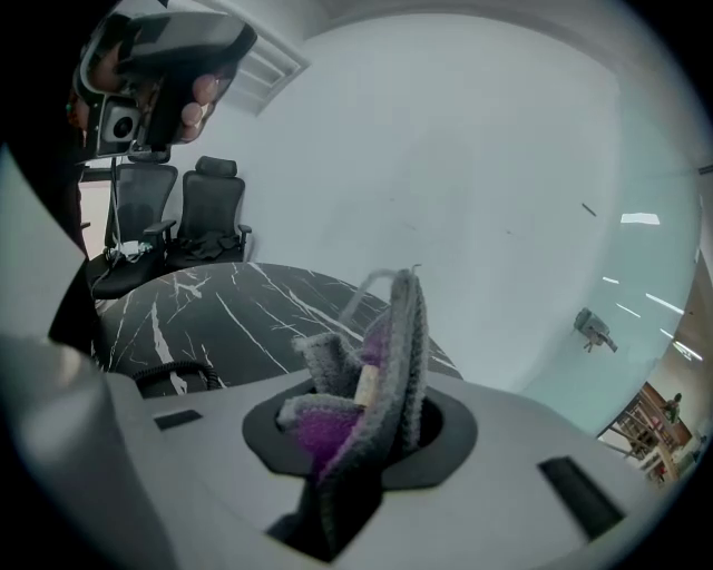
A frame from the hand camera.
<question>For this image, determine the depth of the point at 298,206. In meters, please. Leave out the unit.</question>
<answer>0.963</answer>
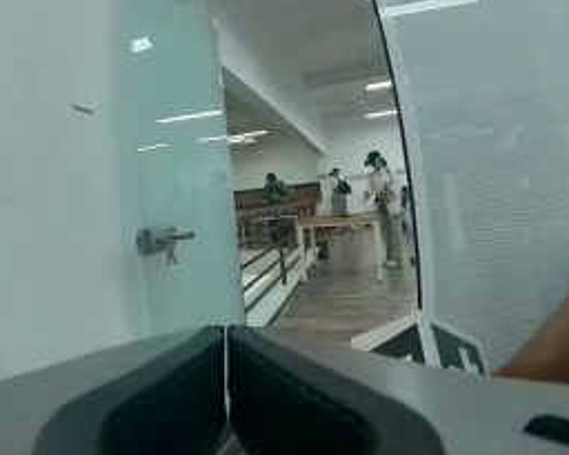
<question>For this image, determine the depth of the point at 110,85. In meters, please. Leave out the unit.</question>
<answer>0.903</answer>
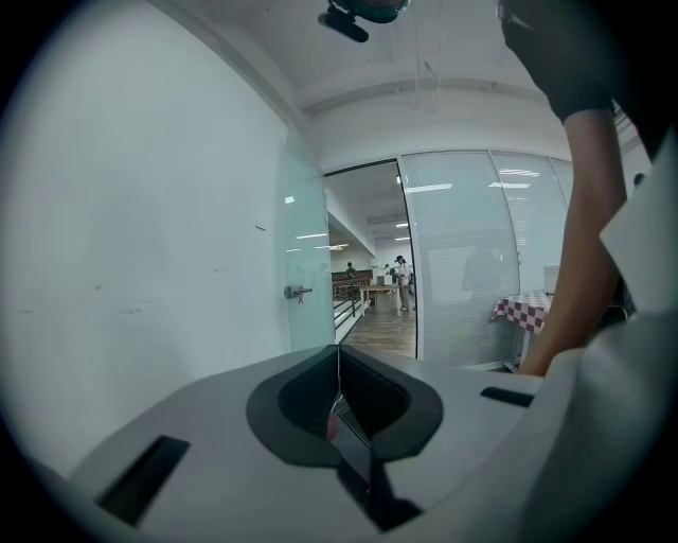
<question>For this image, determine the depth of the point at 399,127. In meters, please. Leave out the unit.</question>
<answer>1.363</answer>
